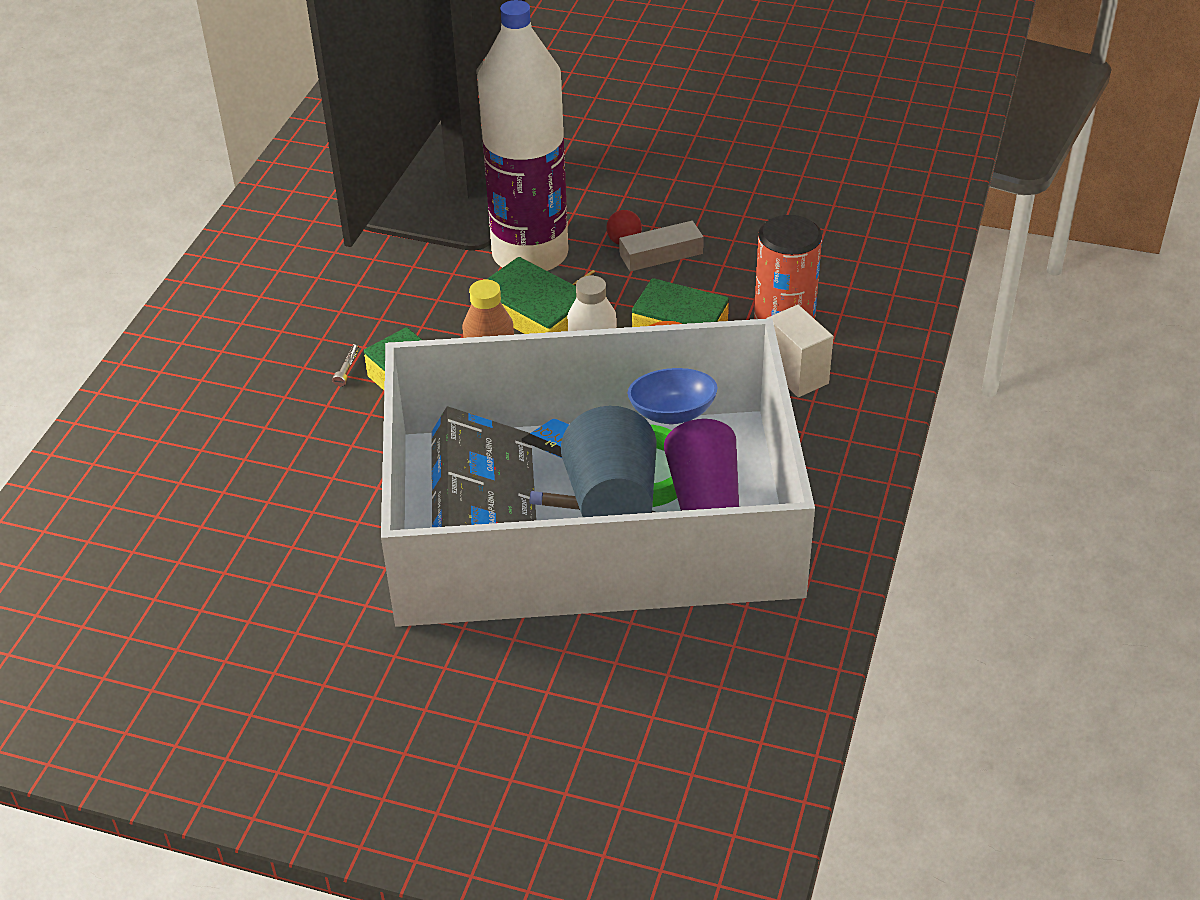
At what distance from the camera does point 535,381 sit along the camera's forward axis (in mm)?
1721

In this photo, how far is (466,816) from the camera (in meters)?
1.431

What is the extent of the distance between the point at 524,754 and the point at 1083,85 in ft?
6.215

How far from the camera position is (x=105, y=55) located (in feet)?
12.831

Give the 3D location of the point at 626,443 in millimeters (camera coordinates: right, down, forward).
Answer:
(24, -6, 1579)

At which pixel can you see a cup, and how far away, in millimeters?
[610, 461], 1556 millimeters

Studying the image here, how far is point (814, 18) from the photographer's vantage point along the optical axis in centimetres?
233.0

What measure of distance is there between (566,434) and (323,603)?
27.6 centimetres

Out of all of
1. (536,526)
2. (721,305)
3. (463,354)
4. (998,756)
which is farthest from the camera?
(998,756)

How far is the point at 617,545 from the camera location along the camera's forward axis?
1.525m

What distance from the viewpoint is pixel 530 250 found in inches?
75.73

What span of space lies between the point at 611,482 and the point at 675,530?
7.4 centimetres

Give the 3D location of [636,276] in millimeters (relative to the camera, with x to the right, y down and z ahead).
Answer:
(41, -195, 1939)

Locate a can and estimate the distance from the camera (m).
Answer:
[787,265], 1.783 m

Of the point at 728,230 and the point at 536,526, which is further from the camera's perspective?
the point at 728,230

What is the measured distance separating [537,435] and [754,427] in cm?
22.6

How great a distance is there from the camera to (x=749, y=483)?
1.698 m

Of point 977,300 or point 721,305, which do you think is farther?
point 977,300

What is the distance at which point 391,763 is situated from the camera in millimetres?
1471
